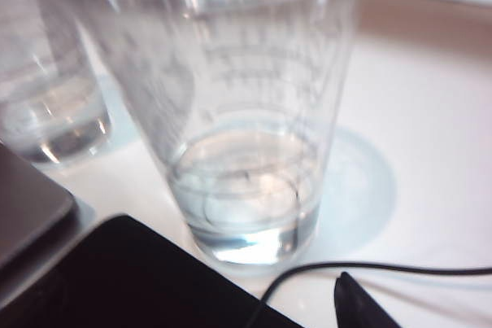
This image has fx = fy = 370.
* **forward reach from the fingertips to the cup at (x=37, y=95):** 13.1cm.
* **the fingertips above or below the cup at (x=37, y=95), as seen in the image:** Below.
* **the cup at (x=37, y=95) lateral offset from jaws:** Left: 10.8cm.
